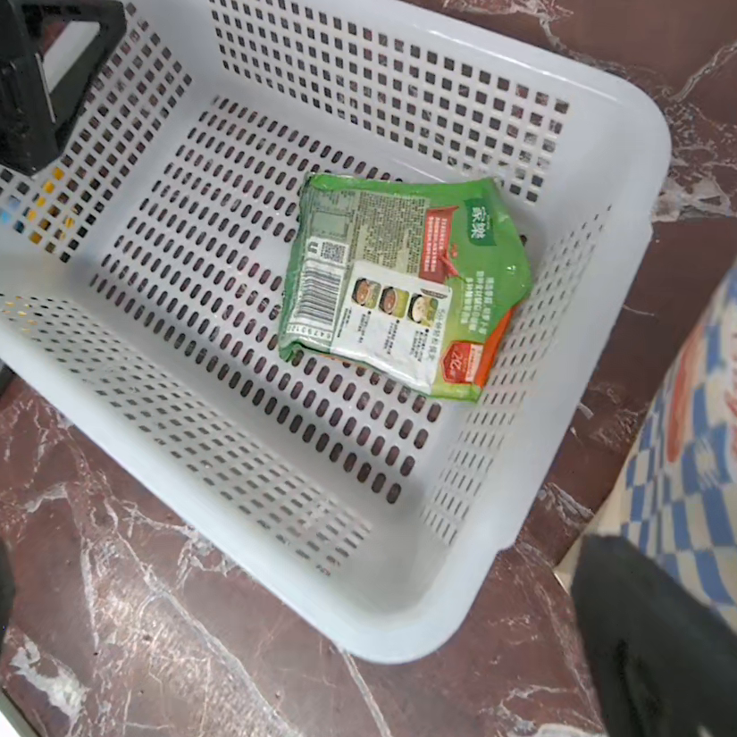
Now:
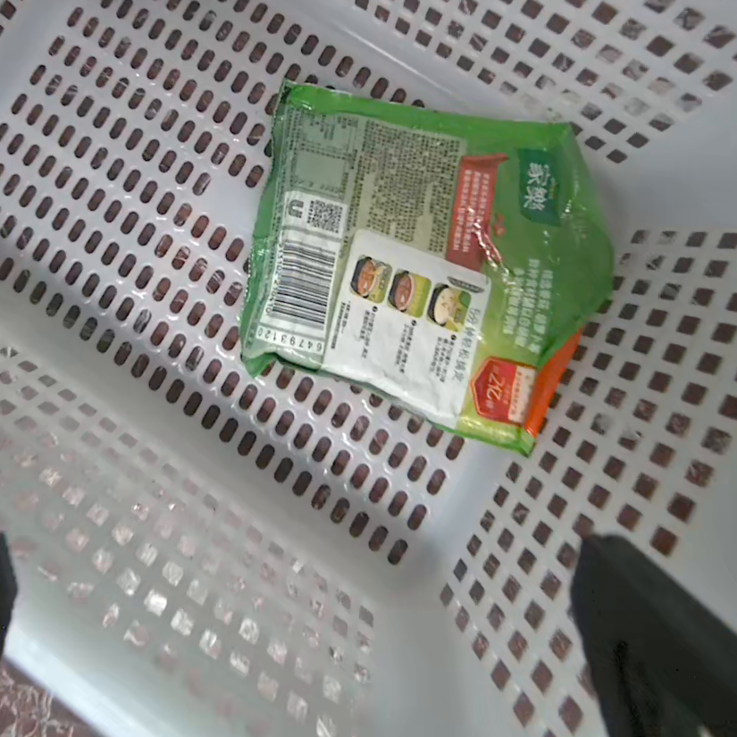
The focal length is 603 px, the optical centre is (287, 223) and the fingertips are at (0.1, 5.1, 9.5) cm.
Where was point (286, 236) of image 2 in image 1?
[306, 265]
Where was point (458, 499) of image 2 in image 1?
[436, 447]
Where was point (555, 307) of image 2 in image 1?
[495, 302]
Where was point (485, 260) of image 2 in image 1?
[447, 275]
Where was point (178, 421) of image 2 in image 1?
[237, 400]
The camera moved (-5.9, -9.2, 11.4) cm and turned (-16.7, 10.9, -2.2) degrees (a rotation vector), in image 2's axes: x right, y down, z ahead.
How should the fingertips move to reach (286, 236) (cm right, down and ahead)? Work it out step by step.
In image 1: (306, 265)
Lens distortion: small
With the camera's turn undone = (306, 265) rotated by (16.7, -10.9, 2.2) degrees = (191, 84)
Parallax in y = 84 − 236 = -152 px
Pixels from centre = 84 − 223 = -139 px
Depth = (focal length × move down − pixels from centre × move ahead) ÷ parallax = (603 × (-9.2) − (-139) × 11.4) ÷ (-152) = (-5547.6 − (-1584.6)) ÷ (-152) = -3963 ÷ (-152) = 26.1 cm
Right of the camera = (x − centre x) × depth ÷ focal length = (286 − 287) × 26.1 ÷ 603 = 0.0 cm
Down from the camera = (y − centre y) × depth ÷ focal length = (236 − 223) × 26.1 ÷ 603 = 0.6 cm
From the fingertips = (right, down, depth) − fingertips = (0.0, 0.6, 26.1) − (0.1, 5.1, 9.5) = (-0.1, -4.5, 16.6) cm
Between the fingers? no
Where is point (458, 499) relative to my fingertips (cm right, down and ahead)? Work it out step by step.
In image 1: (436, 447)
Lens distortion: small
With the camera's turn undone = (436, 447) rotated by (16.7, -10.9, 2.2) degrees = (308, 261)
Parallax in y = 261 − 499 = -238 px
Pixels from centre = 261 − 223 = 38 px
Depth = (focal length × move down − pixels from centre × move ahead) ÷ parallax = (603 × (-9.2) − 38 × 11.4) ÷ (-238) = (-5547.6 − 433.2) ÷ (-238) = -5980.8 ÷ (-238) = 25.1 cm
Right of the camera ≈ 7.2 cm
Down from the camera ≈ 10.7 cm
From the fingertips = (right, down, depth) − fingertips = (7.2, 10.7, 25.1) − (0.1, 5.1, 9.5) = (7.1, 5.6, 15.6) cm
Between the fingers? no
